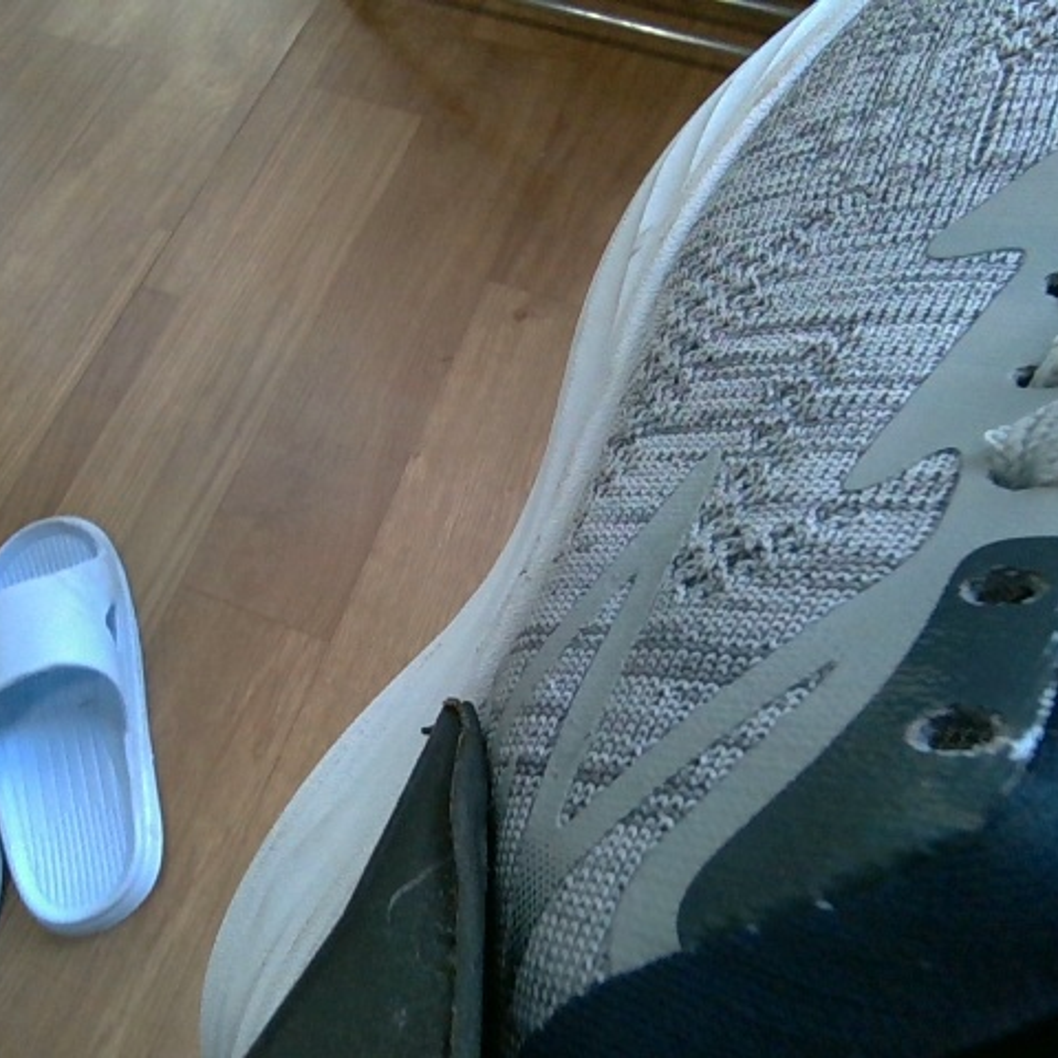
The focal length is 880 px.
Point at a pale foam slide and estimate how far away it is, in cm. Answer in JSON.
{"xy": [58, 715], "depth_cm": 50.9}
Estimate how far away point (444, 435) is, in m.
0.594
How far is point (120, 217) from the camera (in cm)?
69.7
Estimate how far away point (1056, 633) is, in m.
0.057
